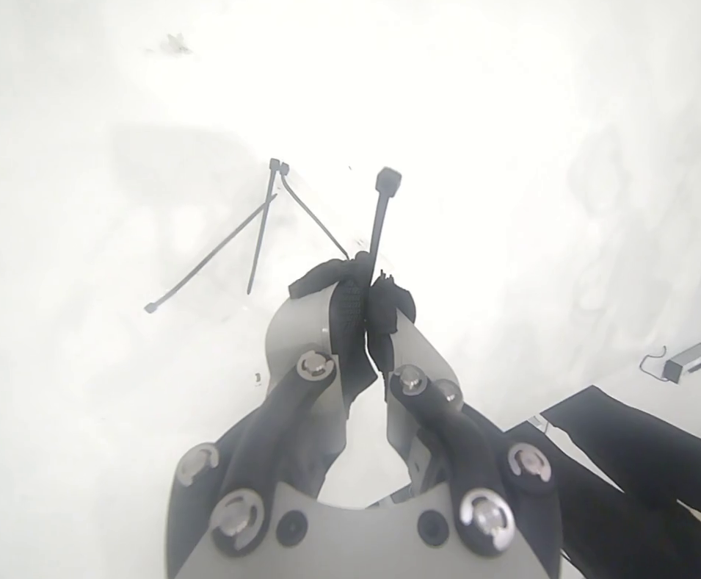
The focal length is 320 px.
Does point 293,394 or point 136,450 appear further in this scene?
point 136,450

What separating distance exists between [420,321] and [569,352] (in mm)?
208

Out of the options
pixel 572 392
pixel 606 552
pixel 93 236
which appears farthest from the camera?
pixel 606 552

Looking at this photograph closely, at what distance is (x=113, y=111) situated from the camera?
0.18 meters

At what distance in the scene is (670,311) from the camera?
38.7 cm

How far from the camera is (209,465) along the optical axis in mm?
73

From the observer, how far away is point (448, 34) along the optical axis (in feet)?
0.67

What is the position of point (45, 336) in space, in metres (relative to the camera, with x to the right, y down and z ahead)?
(-0.178, 0.028, 0.204)

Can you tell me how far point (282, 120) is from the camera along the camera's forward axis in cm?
19.8

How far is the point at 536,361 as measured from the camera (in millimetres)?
346

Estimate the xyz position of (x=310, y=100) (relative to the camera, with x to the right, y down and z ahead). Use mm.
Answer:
(-22, -112, 198)

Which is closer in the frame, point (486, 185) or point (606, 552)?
point (486, 185)

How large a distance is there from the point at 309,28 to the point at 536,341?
0.33m

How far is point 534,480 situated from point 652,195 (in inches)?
14.95

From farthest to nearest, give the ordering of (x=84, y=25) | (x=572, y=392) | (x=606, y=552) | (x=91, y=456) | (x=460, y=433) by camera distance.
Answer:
(x=606, y=552) → (x=572, y=392) → (x=91, y=456) → (x=84, y=25) → (x=460, y=433)

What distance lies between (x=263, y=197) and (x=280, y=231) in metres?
0.02

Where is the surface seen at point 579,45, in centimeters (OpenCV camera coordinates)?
(16.8, -17.8, 23.1)

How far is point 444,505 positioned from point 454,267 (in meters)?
0.23

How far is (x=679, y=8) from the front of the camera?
9.52 inches

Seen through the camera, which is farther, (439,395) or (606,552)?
(606,552)

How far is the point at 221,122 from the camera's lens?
0.19 meters

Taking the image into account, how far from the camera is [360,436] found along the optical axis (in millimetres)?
306

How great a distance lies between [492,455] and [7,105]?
0.808 feet
